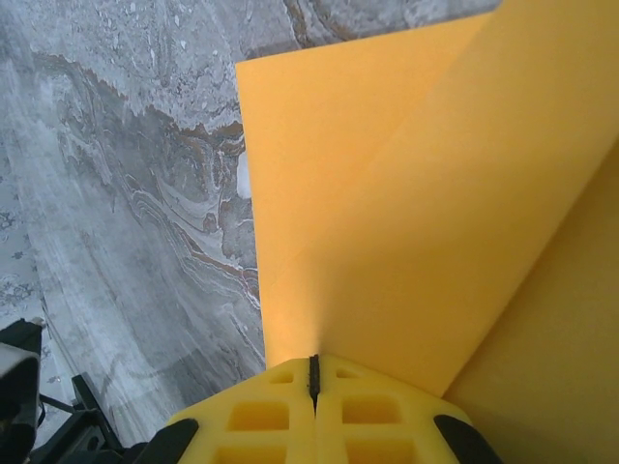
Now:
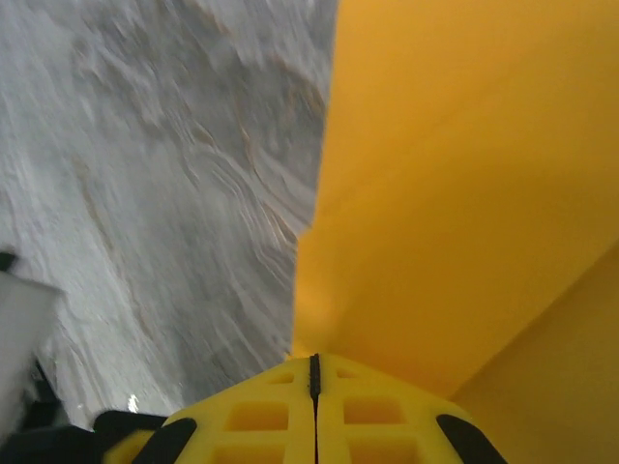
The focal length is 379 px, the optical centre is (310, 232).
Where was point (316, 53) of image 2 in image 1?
[166, 94]
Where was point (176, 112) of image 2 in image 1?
[117, 170]
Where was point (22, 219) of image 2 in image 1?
[67, 293]
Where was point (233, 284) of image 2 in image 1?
[179, 299]
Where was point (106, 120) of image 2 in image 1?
[87, 191]
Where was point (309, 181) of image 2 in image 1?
[190, 196]
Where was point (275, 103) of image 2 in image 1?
[158, 142]
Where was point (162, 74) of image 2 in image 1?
[103, 143]
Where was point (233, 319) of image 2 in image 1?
[187, 329]
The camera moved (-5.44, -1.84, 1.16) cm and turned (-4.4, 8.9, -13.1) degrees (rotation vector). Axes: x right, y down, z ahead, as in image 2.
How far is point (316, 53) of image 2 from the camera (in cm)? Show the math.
Match in image 1: (166, 94)
Lens distortion: small
Without the rotation = (166, 94) rotated by (4.4, -8.9, 13.1) degrees = (131, 9)
Disparity in x = 131 − 316 = -185 px
Pixels from centre = 131 − 310 = -179 px
Depth = (focal length × move right − pixels from centre × move ahead) / disparity = (379 × (-5.44) − (-179) × 1.16) / (-185) = (-2061.76 − (-207.64)) / (-185) = -1854.12 / (-185) = 10.0 cm
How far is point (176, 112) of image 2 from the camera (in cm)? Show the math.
Match in image 1: (117, 170)
Lens distortion: small
Without the rotation = (117, 170) rotated by (4.4, -8.9, 13.1) degrees = (57, 78)
Disparity in x = 57 − 176 = -119 px
Pixels from centre = 57 − 310 = -253 px
Depth = (focal length × move right − pixels from centre × move ahead) / disparity = (379 × (-5.44) − (-253) × 1.16) / (-119) = (-2061.76 − (-293.48)) / (-119) = -1768.28 / (-119) = 14.9 cm
